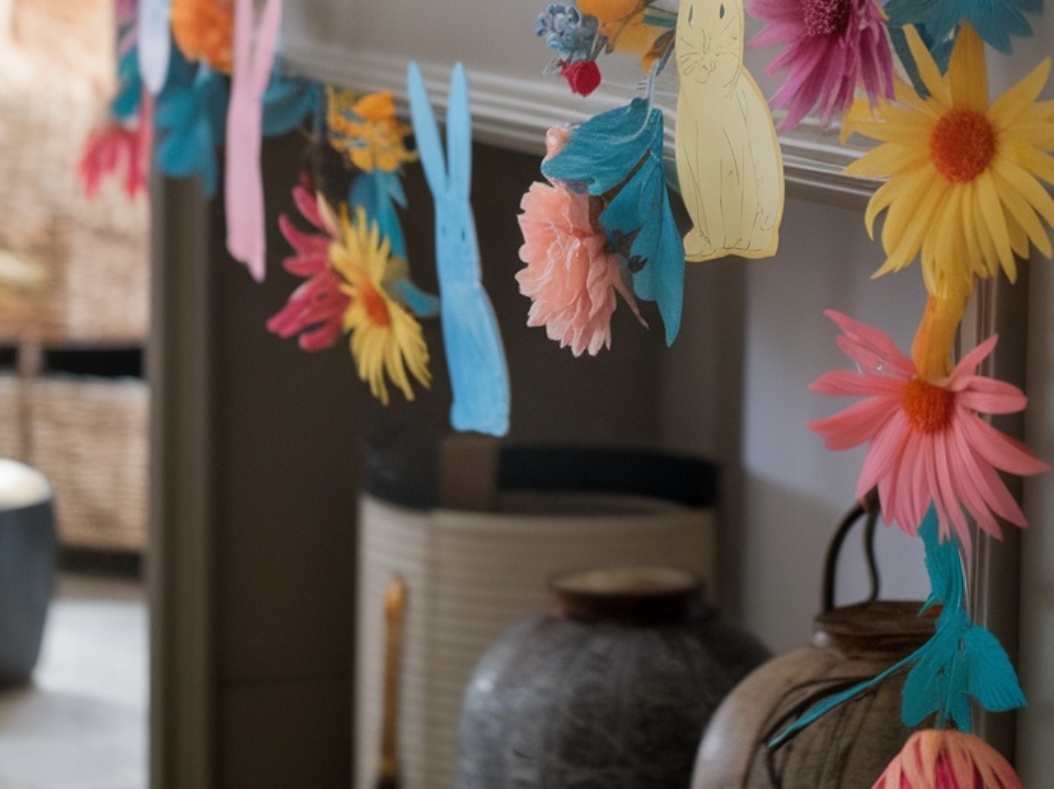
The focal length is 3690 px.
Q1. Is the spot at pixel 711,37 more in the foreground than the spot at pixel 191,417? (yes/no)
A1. yes

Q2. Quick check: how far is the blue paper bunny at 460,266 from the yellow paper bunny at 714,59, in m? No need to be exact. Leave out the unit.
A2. 0.4

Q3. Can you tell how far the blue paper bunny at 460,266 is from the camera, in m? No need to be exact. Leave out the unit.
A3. 2.4

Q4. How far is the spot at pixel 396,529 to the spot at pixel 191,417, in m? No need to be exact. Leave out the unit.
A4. 0.3

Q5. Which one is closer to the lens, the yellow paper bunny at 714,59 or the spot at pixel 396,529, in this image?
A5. yellow paper bunny at 714,59

